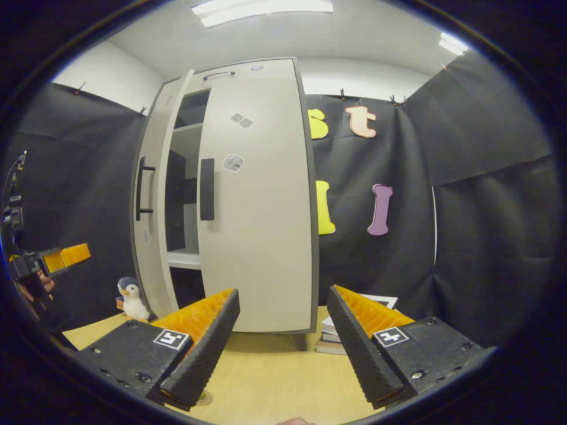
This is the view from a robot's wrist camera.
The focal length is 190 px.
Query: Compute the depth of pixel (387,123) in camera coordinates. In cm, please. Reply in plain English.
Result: Along the camera's viewing axis, pixel (387,123) is 88.1cm out.
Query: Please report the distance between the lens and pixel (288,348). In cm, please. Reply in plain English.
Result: The distance between the lens and pixel (288,348) is 44.2cm.
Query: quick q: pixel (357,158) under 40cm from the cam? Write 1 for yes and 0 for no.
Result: 0
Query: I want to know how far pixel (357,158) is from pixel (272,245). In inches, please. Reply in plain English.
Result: Going straight from pixel (357,158) to pixel (272,245) covers 29.6in.
